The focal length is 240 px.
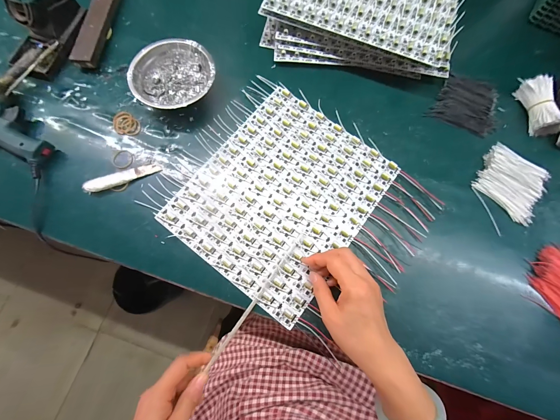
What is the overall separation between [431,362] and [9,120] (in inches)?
26.75

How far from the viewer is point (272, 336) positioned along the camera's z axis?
411 mm

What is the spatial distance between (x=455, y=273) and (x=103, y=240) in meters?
0.496

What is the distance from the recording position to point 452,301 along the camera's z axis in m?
0.325

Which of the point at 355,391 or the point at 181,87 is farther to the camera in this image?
the point at 181,87

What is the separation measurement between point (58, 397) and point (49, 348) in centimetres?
19.4

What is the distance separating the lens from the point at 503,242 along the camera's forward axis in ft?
1.168

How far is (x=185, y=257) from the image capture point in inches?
13.11

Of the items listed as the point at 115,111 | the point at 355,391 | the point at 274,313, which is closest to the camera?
the point at 274,313

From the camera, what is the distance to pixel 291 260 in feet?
1.092

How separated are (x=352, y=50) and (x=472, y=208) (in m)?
0.317

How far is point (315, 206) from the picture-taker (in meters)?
0.356

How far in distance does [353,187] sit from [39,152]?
1.526 feet

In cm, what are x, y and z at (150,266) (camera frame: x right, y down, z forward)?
(-18.0, 7.9, 33.4)

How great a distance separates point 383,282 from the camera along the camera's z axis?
328mm

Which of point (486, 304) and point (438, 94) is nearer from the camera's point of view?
point (486, 304)

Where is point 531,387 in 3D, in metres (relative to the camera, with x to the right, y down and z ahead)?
(0.313, 0.221, 0.299)

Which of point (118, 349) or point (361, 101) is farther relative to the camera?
point (118, 349)

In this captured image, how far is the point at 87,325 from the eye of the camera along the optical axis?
928mm

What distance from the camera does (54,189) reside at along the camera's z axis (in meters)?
0.350

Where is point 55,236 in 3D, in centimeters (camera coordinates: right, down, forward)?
(-30.9, 3.6, 33.2)

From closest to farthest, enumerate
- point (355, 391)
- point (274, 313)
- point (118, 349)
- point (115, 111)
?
point (274, 313)
point (355, 391)
point (115, 111)
point (118, 349)

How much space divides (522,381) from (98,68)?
30.32 inches
